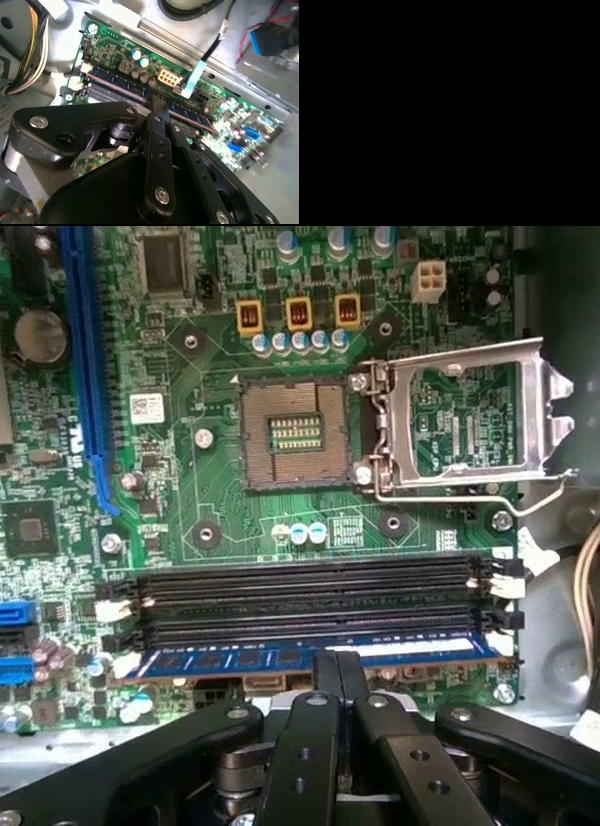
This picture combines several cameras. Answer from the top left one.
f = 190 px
How far is the thin blue strip seen at (196, 116) from the spot at pixel (51, 59)?
154 millimetres
The spot at pixel (61, 31) is less than 340 millimetres from camera, true?
yes
Quick one: depth of the spot at pixel (51, 130)?
69 millimetres
What is the depth value of the thin blue strip seen at (196, 116)?
189 millimetres
dist the spot at pixel (9, 198) to the spot at pixel (45, 35)?
178 millimetres
